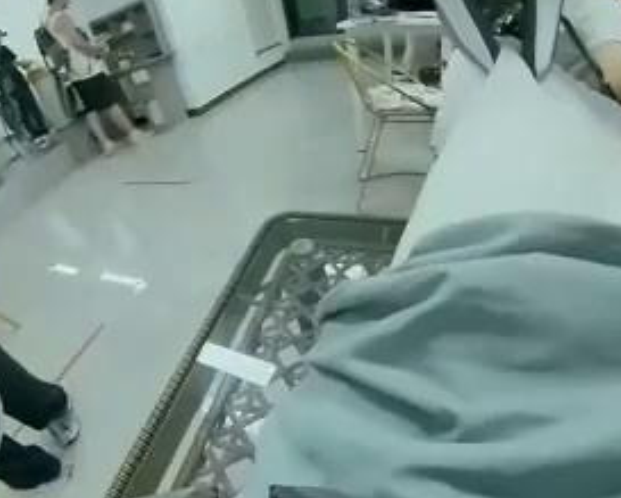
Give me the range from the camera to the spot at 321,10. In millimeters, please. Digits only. 4847
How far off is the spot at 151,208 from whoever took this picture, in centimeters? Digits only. 209.2
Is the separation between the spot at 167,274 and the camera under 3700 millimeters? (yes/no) yes
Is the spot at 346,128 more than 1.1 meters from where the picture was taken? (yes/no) yes
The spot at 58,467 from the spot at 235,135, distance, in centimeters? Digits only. 267.4
